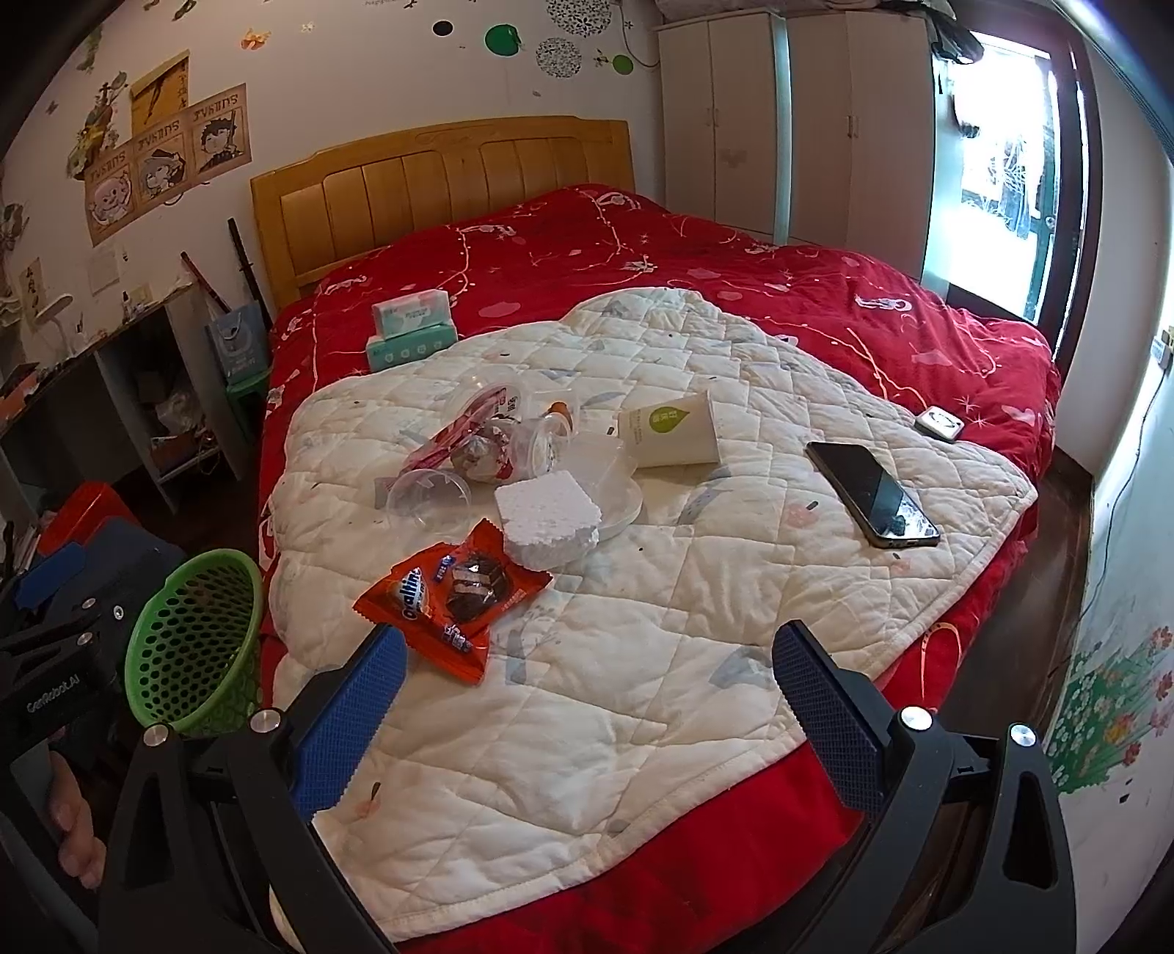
Right or left: which way would the dark phone need to move to be horizontally centred in the frame?
1. left
2. right
Answer: 1
Benchmarked against the orange-red snack wrapper, is the wooden headboard @ [441, 184] farther or closer from the viewer's standpoint?
1. farther
2. closer
Answer: 1
Hey, quick question: would the white paper cup be too wide for the gripper if the fingers open to 7.7cm?
1. No
2. Yes
Answer: 1
